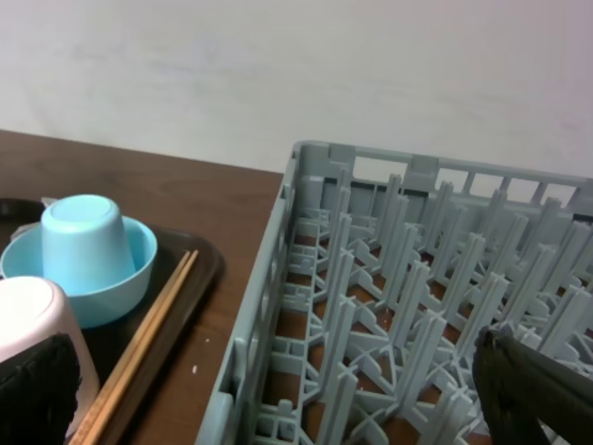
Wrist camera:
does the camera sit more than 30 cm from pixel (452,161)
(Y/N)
Y.
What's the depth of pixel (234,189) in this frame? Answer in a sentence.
Measured from the camera, pixel (234,189) is 55.6 cm away.
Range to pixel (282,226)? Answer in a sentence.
The depth of pixel (282,226) is 31.0 cm.
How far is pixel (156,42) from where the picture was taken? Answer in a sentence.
The camera sees pixel (156,42) at a depth of 55.7 cm.
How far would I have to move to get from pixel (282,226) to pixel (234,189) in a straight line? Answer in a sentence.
distance from pixel (282,226) to pixel (234,189) is roughly 26.2 cm
